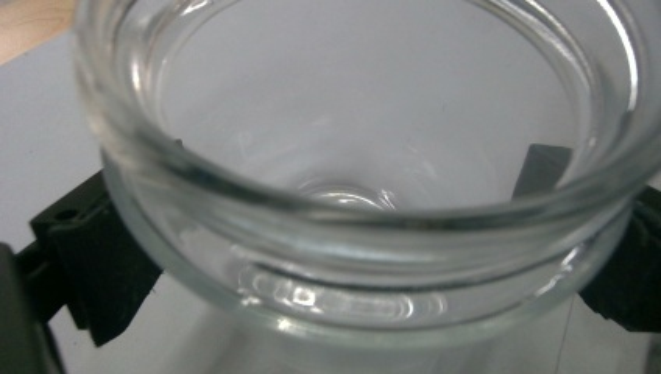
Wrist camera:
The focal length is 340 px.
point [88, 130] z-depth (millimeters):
165
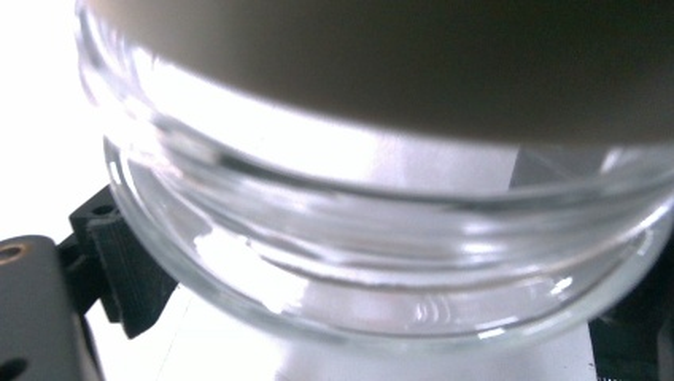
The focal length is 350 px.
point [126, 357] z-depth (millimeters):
159
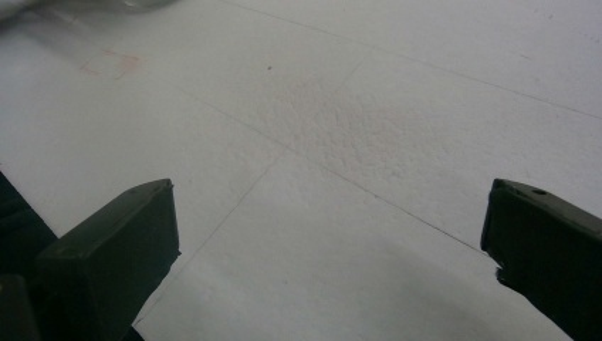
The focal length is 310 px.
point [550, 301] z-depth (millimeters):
71
